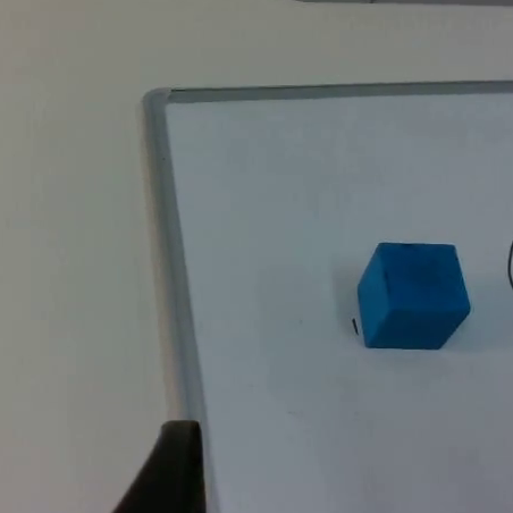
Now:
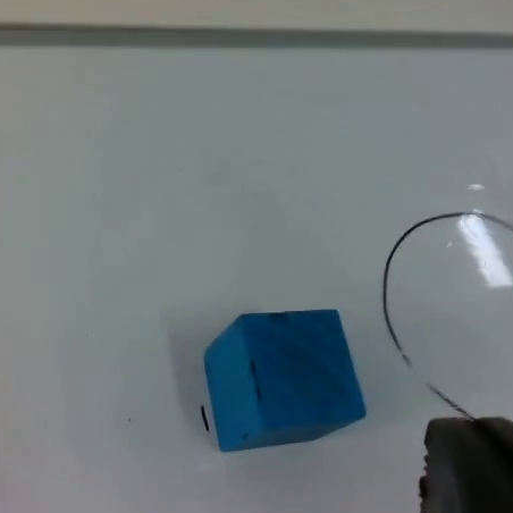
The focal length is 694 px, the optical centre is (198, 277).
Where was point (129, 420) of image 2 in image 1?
[302, 320]
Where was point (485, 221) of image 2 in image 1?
out of view
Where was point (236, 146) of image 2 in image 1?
[392, 160]
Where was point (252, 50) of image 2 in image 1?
[410, 98]
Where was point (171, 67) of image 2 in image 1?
[346, 111]
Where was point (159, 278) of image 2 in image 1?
[328, 239]
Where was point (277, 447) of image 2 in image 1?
[410, 349]
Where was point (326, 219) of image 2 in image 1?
[462, 209]
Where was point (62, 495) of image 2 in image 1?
[256, 355]
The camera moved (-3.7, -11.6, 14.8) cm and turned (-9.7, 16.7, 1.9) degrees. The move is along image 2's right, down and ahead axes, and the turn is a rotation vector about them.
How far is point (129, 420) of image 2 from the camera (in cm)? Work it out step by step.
Same point in image 1: (302, 320)
Lens distortion: small
Corrected for the turn = (302, 320) rotated by (9.7, -16.7, -1.9) degrees = (97, 201)
Parallax in y = 201 - 420 = -219 px
Pixels from centre = 201 - 277 = -76 px
Depth = (focal length × move down - pixels from centre × move ahead) / parallax = (694 × (-11.6) - (-76) × 14.8) / (-219) = (-8050.4 - (-1124.8)) / (-219) = -6925.6 / (-219) = 31.6 cm
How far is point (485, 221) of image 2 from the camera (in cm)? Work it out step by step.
Same point in image 1: out of view, so can't triangulate
Depth by eye ≈ 44.8 cm
